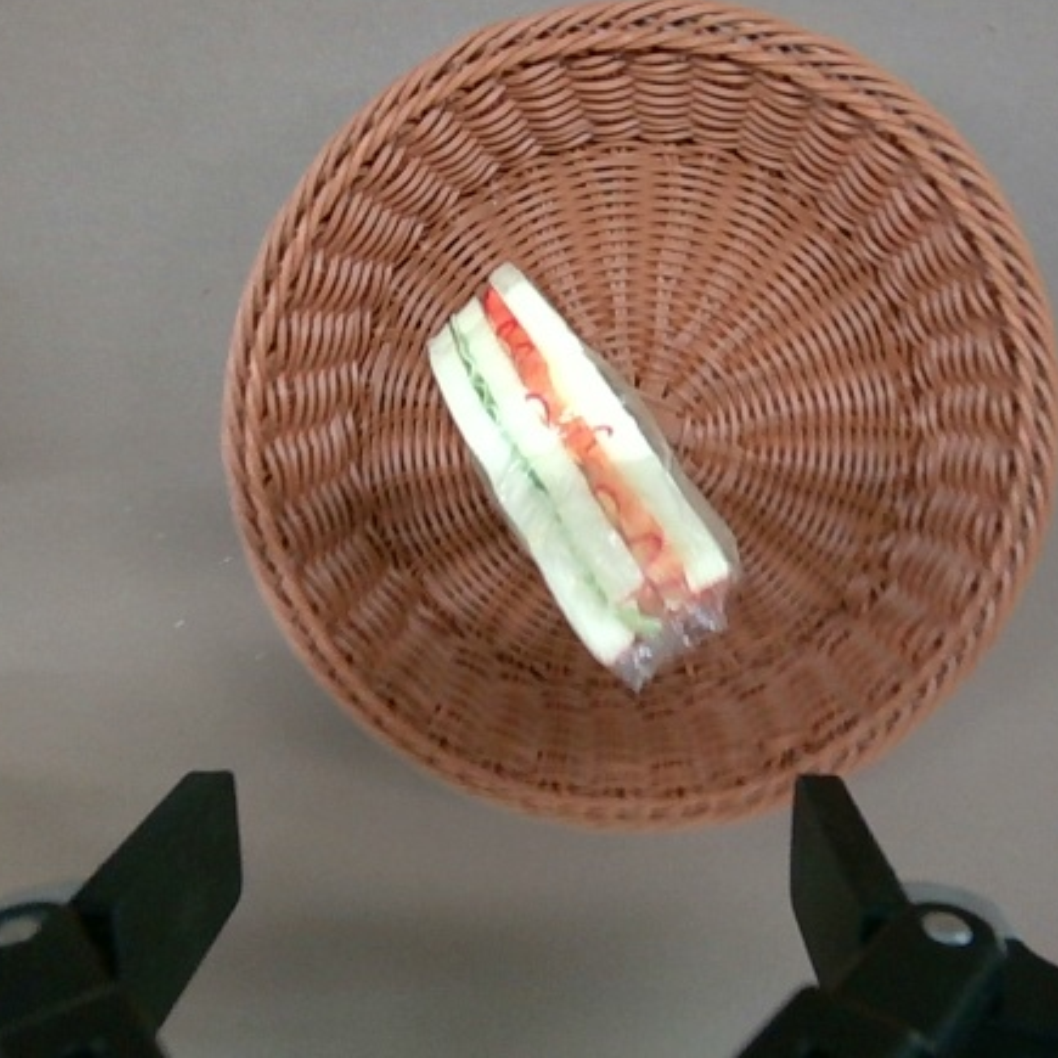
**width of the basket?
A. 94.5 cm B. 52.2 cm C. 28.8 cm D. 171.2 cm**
C.

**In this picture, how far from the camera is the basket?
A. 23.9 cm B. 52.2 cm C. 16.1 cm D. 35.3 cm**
D.

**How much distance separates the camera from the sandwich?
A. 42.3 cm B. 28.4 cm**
B.

